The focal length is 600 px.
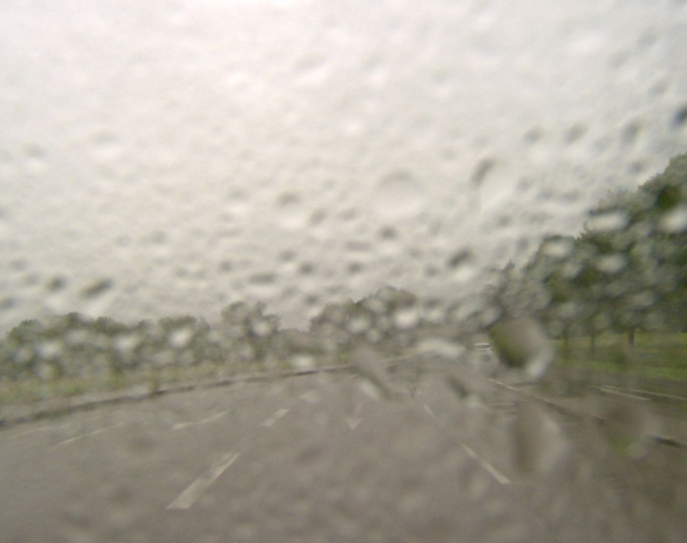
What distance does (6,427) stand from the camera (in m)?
13.7

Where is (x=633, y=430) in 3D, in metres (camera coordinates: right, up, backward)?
(5.30, -2.96, -11.08)

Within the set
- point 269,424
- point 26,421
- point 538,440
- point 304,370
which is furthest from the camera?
point 304,370

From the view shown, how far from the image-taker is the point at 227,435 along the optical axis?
10912 millimetres

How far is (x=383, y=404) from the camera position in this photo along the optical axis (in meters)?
16.0

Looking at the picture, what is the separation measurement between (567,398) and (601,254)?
1103 inches

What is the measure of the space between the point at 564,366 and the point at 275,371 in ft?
53.5

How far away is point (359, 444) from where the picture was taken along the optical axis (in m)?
9.85

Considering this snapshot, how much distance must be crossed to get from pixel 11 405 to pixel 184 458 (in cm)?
1142

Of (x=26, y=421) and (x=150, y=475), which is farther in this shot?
(x=26, y=421)

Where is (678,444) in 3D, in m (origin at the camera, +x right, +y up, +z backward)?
(5.30, -2.79, -9.60)

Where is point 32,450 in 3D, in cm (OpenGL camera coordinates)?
(-559, -321, -1013)

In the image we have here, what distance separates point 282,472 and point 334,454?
4.87 feet

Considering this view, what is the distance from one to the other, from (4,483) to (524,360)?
29732 mm

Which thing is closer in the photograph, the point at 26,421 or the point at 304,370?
the point at 26,421

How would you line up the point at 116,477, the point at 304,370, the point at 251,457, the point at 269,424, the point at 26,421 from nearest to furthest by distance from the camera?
1. the point at 116,477
2. the point at 251,457
3. the point at 269,424
4. the point at 26,421
5. the point at 304,370

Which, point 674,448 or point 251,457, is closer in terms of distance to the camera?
point 251,457

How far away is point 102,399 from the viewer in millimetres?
19358

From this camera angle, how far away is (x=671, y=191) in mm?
33323

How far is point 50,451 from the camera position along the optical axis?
398 inches

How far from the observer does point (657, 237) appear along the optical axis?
34.2 m

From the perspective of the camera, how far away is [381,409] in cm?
1462

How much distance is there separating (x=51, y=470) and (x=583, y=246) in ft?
132
